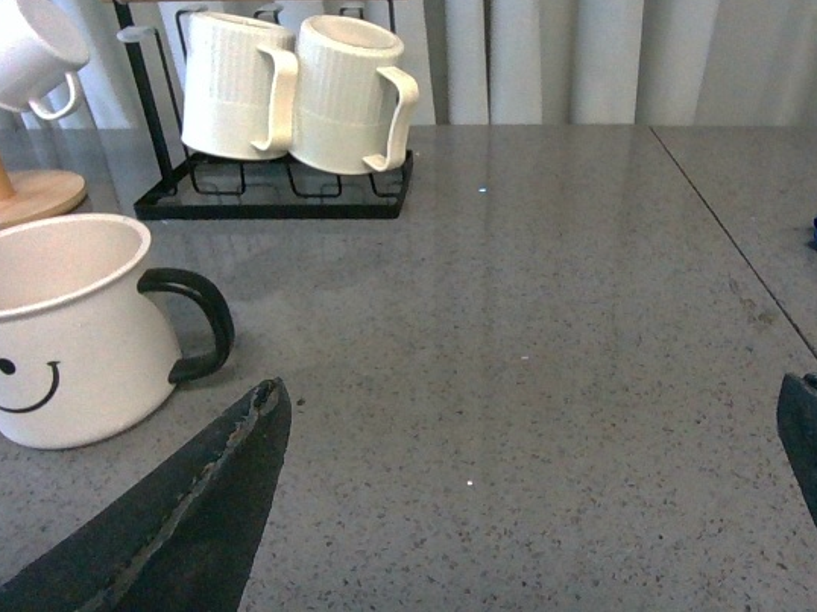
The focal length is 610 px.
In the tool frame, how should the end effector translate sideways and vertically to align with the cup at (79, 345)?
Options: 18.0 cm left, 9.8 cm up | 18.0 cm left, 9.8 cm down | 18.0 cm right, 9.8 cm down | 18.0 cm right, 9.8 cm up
18.0 cm left, 9.8 cm down
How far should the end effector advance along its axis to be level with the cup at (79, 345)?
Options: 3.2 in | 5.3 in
5.3 in
